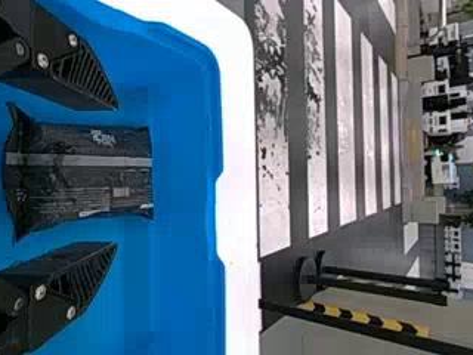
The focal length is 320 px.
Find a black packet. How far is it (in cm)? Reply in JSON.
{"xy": [49, 193], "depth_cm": 22.7}
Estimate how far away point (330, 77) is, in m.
2.967
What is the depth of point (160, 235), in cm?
31.5
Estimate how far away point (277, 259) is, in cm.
210.5
